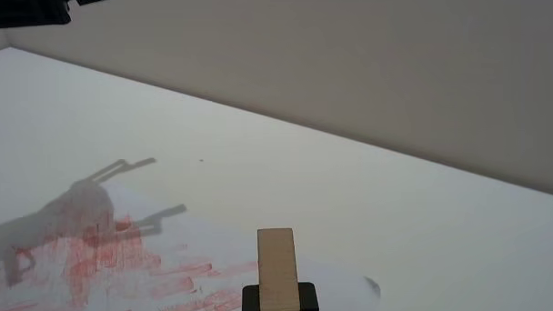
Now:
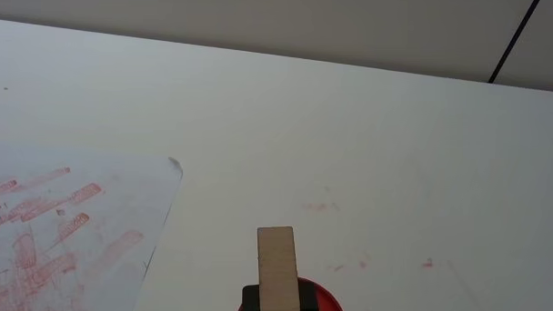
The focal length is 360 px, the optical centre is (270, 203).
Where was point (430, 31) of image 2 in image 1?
out of view
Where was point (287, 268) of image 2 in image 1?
moved
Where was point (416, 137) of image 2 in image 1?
out of view
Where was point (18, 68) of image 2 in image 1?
[218, 153]
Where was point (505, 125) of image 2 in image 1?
out of view
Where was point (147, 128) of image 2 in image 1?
[339, 236]
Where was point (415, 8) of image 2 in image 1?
out of view
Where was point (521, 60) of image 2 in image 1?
out of view
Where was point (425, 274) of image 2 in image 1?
out of view
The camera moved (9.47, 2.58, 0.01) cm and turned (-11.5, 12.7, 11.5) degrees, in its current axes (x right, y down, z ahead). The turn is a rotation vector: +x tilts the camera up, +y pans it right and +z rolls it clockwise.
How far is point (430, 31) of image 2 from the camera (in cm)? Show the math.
Same point in image 1: out of view, so can't triangulate
Estimated depth: about 31.4 cm
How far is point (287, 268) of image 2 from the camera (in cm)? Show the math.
Same point in image 1: it moved, so can't triangulate
Estimated depth: about 16.4 cm
